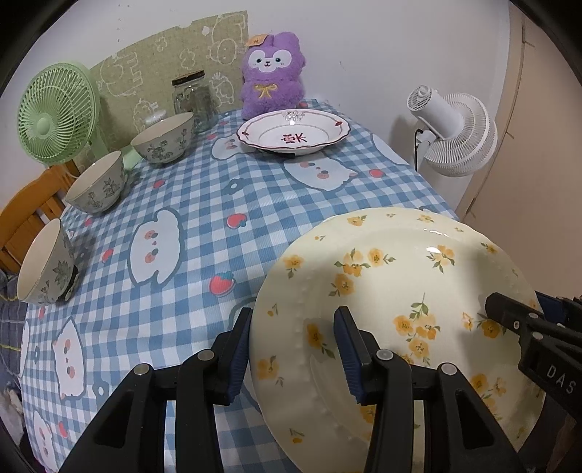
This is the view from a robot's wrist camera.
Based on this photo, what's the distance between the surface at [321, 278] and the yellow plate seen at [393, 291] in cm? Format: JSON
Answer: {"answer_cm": 5}
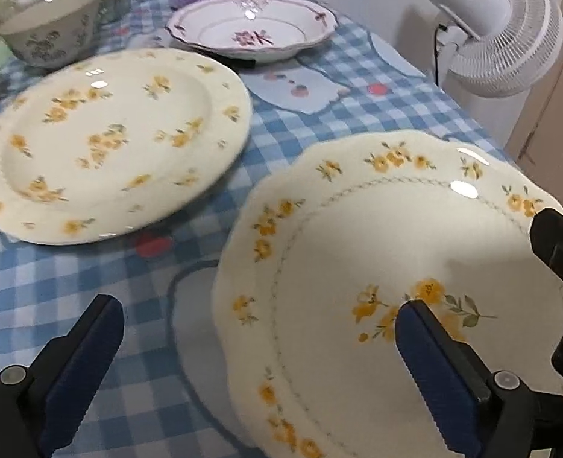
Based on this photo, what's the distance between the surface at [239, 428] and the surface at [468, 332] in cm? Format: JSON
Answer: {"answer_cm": 12}
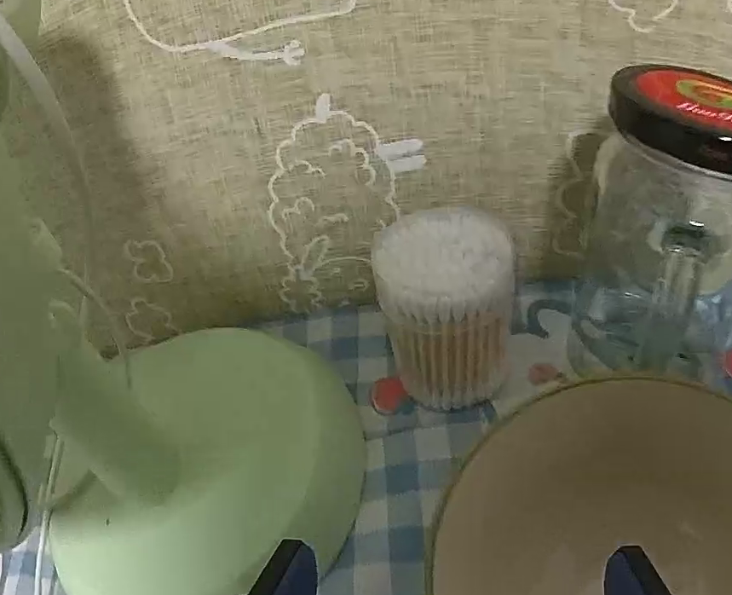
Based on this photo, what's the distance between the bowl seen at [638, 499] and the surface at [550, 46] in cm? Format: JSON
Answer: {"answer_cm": 18}
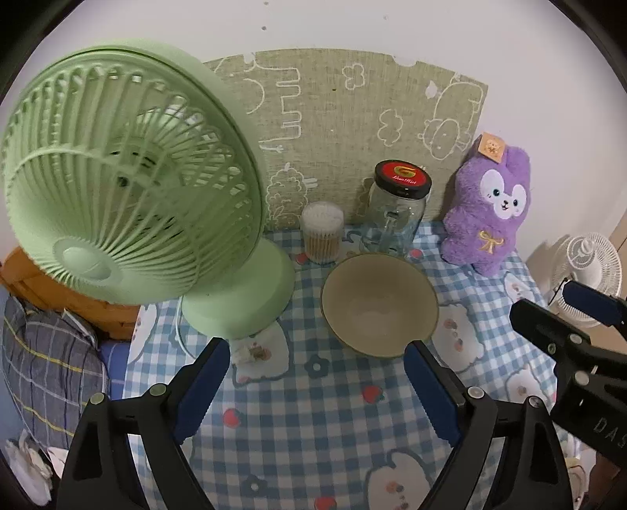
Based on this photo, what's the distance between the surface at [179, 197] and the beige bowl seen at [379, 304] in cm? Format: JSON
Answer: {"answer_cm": 24}
